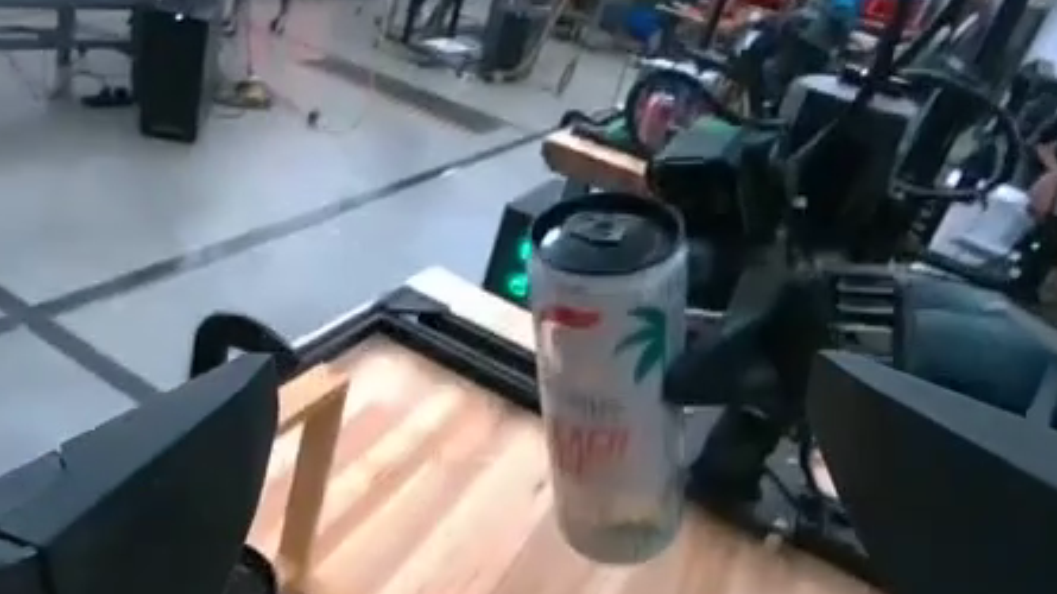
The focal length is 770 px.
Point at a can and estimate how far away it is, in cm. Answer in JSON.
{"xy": [609, 236], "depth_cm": 27.6}
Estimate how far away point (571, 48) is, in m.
5.59
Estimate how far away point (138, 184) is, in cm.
298.4
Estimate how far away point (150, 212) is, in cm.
280.3
